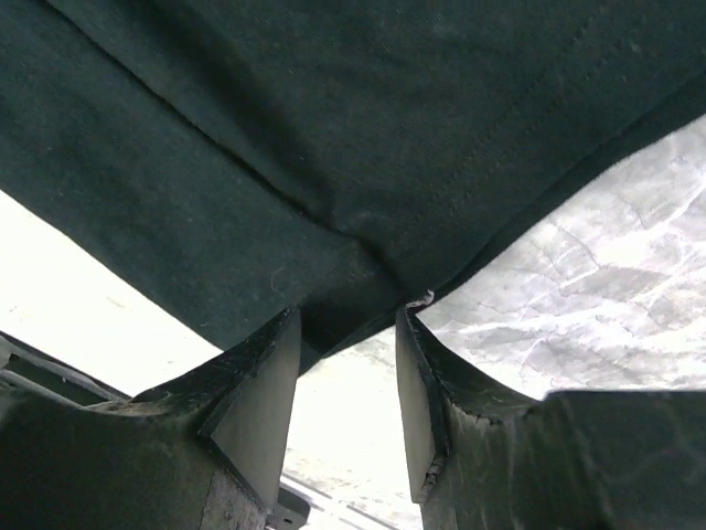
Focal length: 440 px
Which one is closer to the lens, the surface at (292, 294) or the surface at (130, 406), in this image?
That would be the surface at (130, 406).
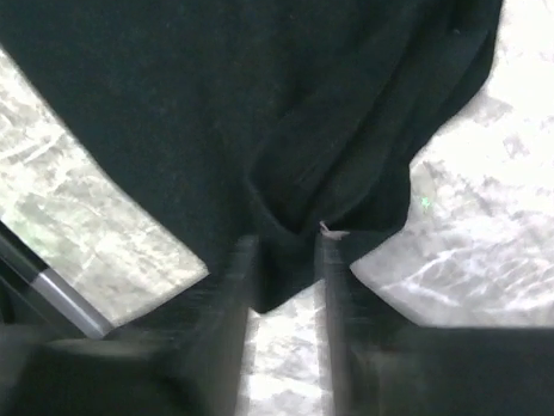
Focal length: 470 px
Which one is closer to the lens, the surface at (121, 243) or the surface at (383, 328), in this image?
That would be the surface at (383, 328).
